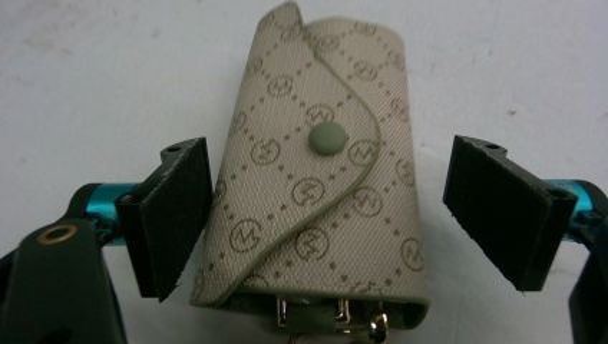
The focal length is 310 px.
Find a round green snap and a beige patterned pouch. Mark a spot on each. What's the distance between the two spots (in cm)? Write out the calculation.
Round green snap: pixel (327, 136), depth ≈ 8.5 cm
Beige patterned pouch: pixel (313, 260), depth ≈ 7.7 cm
Difference across the image ≈ 3.2 cm
Depth difference = 8.5 − 7.7 = 0.8 cm
Total distance = √(difference across the image² + depth difference²) = √(3.2² + 0.8²) = 3.3 cm
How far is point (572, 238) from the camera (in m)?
0.073
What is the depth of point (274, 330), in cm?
9.8
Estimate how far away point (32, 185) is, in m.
0.120
